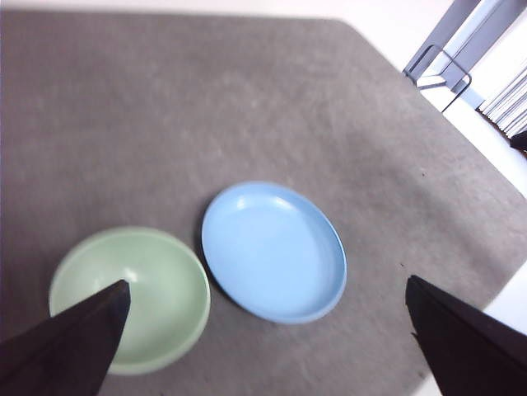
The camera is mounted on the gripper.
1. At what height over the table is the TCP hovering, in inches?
roughly 11.4 inches
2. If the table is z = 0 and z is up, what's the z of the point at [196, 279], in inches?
roughly 1.6 inches
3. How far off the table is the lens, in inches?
roughly 15.5 inches
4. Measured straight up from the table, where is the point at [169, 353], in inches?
roughly 0.8 inches
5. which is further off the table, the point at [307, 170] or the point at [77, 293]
the point at [77, 293]
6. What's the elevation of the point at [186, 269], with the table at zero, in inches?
roughly 1.5 inches
